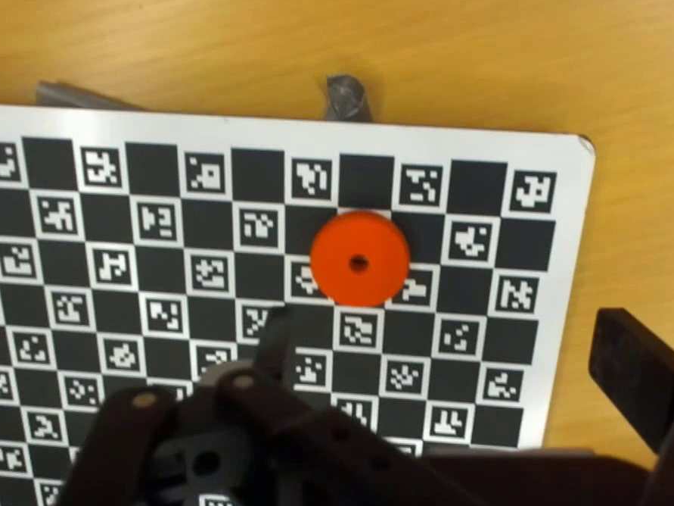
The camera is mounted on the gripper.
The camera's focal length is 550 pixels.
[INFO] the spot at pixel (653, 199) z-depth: 21.4 cm
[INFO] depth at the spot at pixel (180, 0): 21.0 cm
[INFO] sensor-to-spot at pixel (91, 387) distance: 24.4 cm
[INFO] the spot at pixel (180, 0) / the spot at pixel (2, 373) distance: 17.6 cm
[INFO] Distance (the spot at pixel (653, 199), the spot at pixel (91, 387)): 24.5 cm
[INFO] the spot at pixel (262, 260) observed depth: 21.7 cm
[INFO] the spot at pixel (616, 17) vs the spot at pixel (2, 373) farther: the spot at pixel (2, 373)
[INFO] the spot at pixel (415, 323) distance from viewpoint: 22.0 cm
